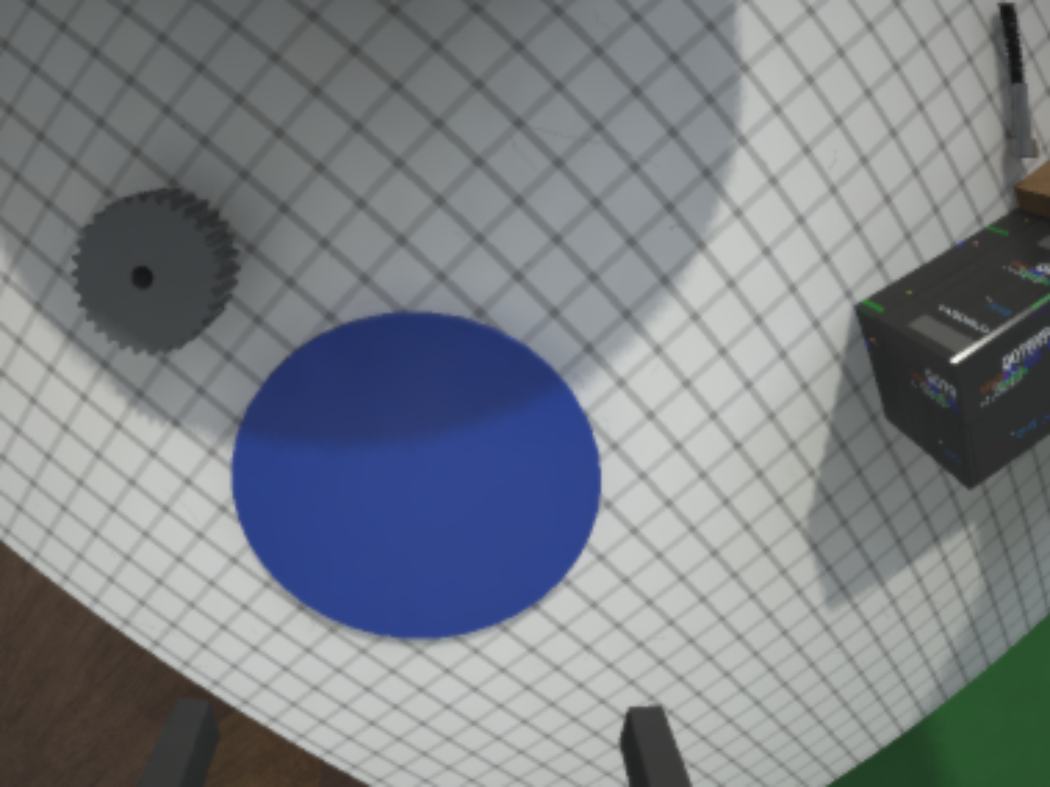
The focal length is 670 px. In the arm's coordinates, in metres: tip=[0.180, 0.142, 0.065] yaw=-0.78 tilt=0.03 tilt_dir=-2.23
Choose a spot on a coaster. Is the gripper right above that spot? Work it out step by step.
Coaster: pixel (416, 475)
Spot straight below the gripper: (426, 514)
Offset right in the image ≈ -0.002 m
Offset up in the image ≈ 0.012 m
Image right, in the arm's axes = (cos(yaw), sin(yaw)) = (cos(-0.78), sin(-0.78)) = (0.711, -0.703)
Image up, in the arm's axes = (-sin(yaw), cos(yaw)) = (0.703, 0.711)
Move = offset right × image right + offset up × image up = -0.002 × (0.711, -0.703) + 0.012 × (0.703, 0.711) = (0.007, 0.010) m
New position = tip + move = (0.180, 0.142) + (0.007, 0.010) = (0.187, 0.152) m
Length of the move = √(0.007² + 0.010²) = 0.012 m
Lined up (within 0.02 m)? 0.012 < 0.02, so yes
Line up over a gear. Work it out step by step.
Gear: pixel (173, 264)
Spot straight below the gripper: (426, 514)
Offset right in the image ≈ -0.055 m
Offset up in the image ≈ 0.072 m
Image right, in the arm's axes = (cos(yaw), sin(yaw)) = (cos(-0.78), sin(-0.78)) = (0.711, -0.703)
Image up, in the arm's axes = (-sin(yaw), cos(yaw)) = (0.703, 0.711)
Move = offset right × image right + offset up × image up = -0.055 × (0.711, -0.703) + 0.072 × (0.703, 0.711) = (0.012, 0.090) m
New position = tip + move = (0.180, 0.142) + (0.012, 0.090) = (0.192, 0.232) m
Length of the move = √(0.012² + 0.090²) = 0.091 m
Lined up to begin with (within 0.02 m)? 0.091 ≥ 0.02, so no
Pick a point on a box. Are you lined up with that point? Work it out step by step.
Box: pixel (998, 339)
Spot straight below the gripper: (426, 514)
Offset right in the image ≈ 0.129 m
Offset up in the image ≈ 0.069 m
Image right, in the arm's axes = (cos(yaw), sin(yaw)) = (cos(-0.78), sin(-0.78)) = (0.711, -0.703)
Image up, in the arm's axes = (-sin(yaw), cos(yaw)) = (0.703, 0.711)
Move = offset right × image right + offset up × image up = 0.129 × (0.711, -0.703) + 0.069 × (0.703, 0.711) = (0.140, -0.042) m
New position = tip + move = (0.180, 0.142) + (0.140, -0.042) = (0.320, 0.100) m
Length of the move = √(0.140² + (-0.042)²) = 0.146 m
Lined up (within 0.02 m)? 0.146 ≥ 0.02, so no
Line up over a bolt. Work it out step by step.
Bolt: pixel (1018, 90)
Spot straight below the gripper: (426, 514)
Offset right in the image ≈ 0.163 m
Offset up in the image ≈ 0.134 m
Image right, in the arm's axes = (cos(yaw), sin(yaw)) = (cos(-0.78), sin(-0.78)) = (0.711, -0.703)
Image up, in the arm's axes = (-sin(yaw), cos(yaw)) = (0.703, 0.711)
Move = offset right × image right + offset up × image up = 0.163 × (0.711, -0.703) + 0.134 × (0.703, 0.711) = (0.210, -0.019) m
New position = tip + move = (0.180, 0.142) + (0.210, -0.019) = (0.390, 0.123) m
Length of the move = √(0.210² + (-0.019)²) = 0.211 m
Lined up to begin with (within 0.02 m)? 0.211 ≥ 0.02, so no
